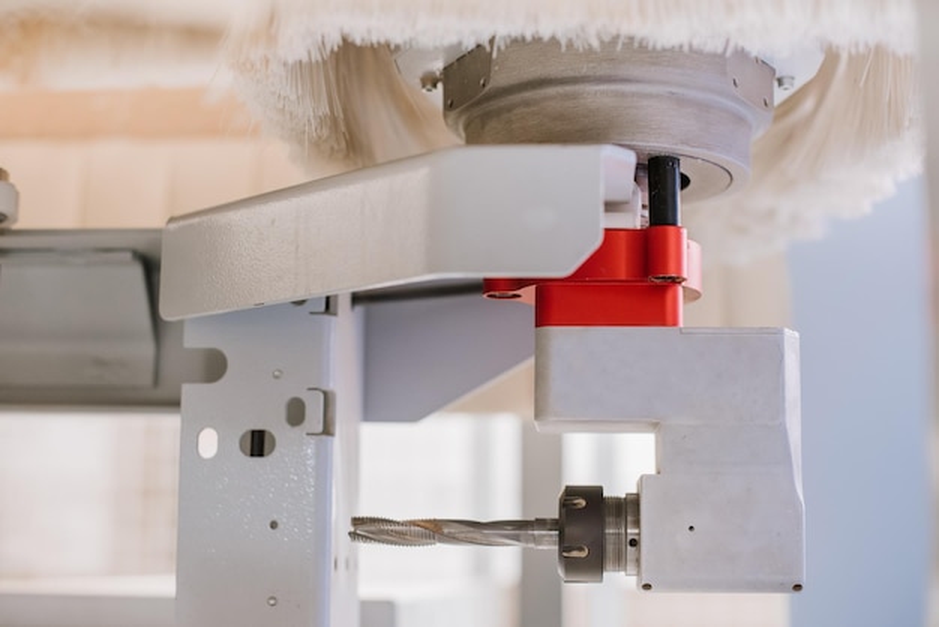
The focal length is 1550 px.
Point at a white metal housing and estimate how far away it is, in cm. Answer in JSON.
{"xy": [698, 444], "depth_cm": 64.8}
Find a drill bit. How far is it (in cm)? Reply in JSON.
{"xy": [456, 533], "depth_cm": 68.6}
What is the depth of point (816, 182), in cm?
81.7
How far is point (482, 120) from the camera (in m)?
0.692
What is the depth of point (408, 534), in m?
0.692
